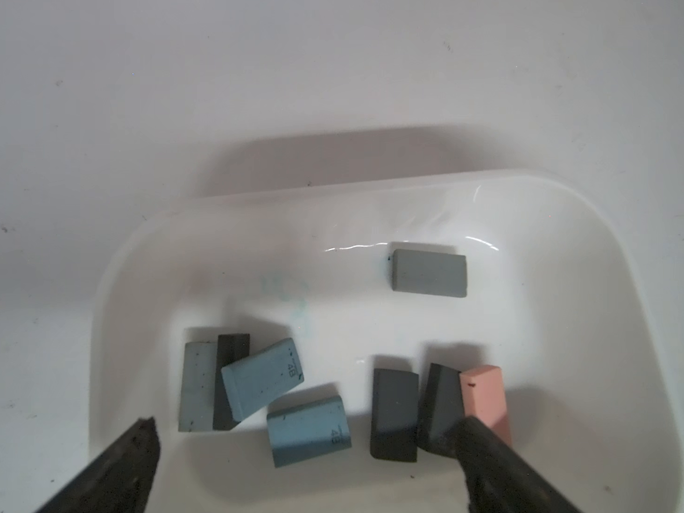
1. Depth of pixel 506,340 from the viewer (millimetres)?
214 mm or so.
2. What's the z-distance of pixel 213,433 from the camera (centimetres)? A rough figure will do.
I'd say 17 cm.
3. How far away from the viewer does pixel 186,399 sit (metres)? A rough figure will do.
0.17 m from the camera.
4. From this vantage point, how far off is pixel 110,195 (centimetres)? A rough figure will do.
It's about 19 cm away.
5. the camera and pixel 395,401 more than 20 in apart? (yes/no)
no
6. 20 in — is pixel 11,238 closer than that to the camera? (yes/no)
yes
